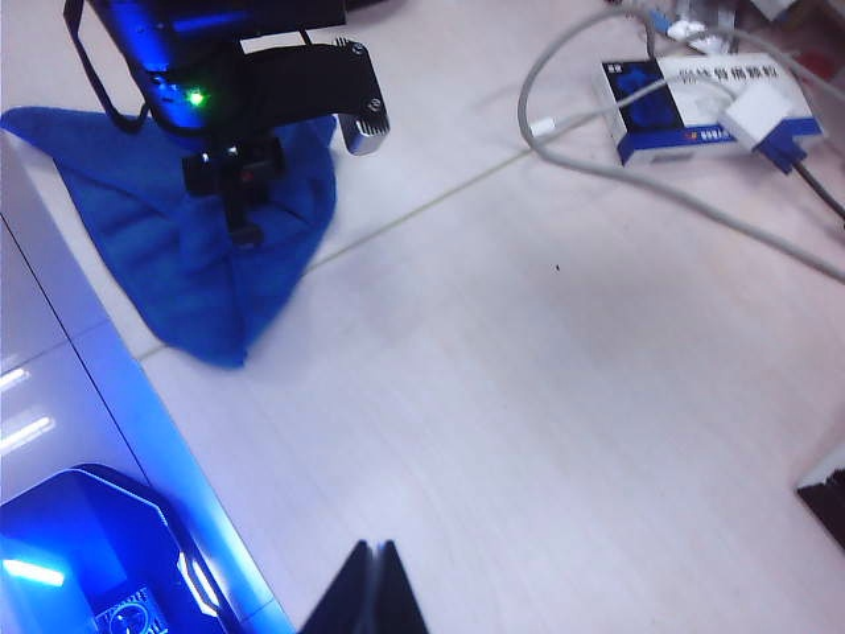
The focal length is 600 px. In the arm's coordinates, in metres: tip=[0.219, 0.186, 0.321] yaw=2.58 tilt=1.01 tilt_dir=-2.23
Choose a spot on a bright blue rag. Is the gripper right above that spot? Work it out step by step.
Bright blue rag: at (206, 293)
Where the gripper would land: (340, 593)
Error right in the image ≈ -0.107 m
Error up in the image ≈ 0.179 m
Image right, in the arm's axes = (cos(yaw), sin(yaw)) = (cos(2.58), sin(2.58)) = (-0.846, 0.533)
Image up, in the arm's axes = (-sin(yaw), cos(yaw)) = (-0.533, -0.846)
Move = error right × image right + error up × image up = -0.107 × (-0.846, 0.533) + 0.179 × (-0.533, -0.846) = (-0.005, -0.208) m
New position = tip + move = (0.219, 0.186) + (-0.005, -0.208) = (0.214, -0.022) m
Length of the move = √((-0.005)² + (-0.208)²) = 0.208 m
Lined up (within 0.02 m)? 0.208 ≥ 0.02, so no
